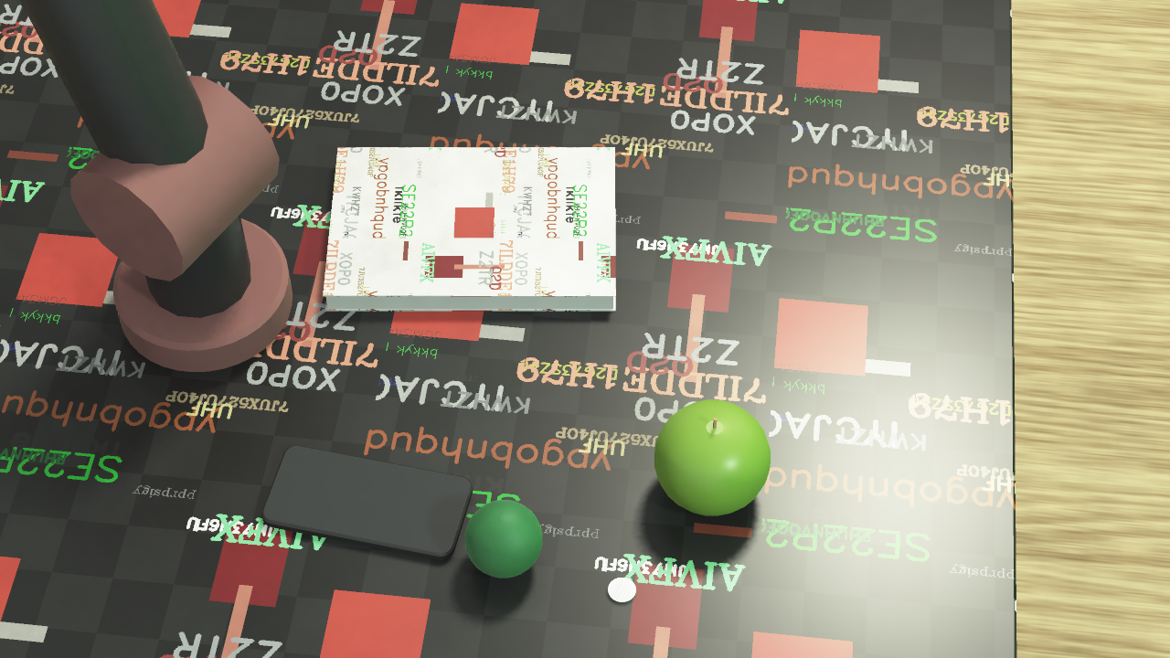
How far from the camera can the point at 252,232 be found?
1627mm

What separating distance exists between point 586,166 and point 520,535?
368 mm

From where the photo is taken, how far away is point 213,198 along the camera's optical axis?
1.474m

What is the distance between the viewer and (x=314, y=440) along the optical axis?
1552mm

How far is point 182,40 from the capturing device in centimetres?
180.2

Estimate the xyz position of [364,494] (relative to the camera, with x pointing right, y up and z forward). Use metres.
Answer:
(-0.159, -0.119, 1.513)

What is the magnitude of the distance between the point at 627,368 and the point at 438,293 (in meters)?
0.156

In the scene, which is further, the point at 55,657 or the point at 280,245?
the point at 280,245

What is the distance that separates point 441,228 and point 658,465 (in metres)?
0.293

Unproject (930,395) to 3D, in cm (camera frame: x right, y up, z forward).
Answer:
(25.8, -4.9, 157.4)

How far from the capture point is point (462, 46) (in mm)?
1796

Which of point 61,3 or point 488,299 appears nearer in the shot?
point 61,3

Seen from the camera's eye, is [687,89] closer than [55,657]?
No

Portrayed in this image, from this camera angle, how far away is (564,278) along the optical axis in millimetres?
1618

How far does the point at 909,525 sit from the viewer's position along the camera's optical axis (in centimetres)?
150.5

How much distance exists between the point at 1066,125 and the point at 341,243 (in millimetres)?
1222

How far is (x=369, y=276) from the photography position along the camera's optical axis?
5.316 feet
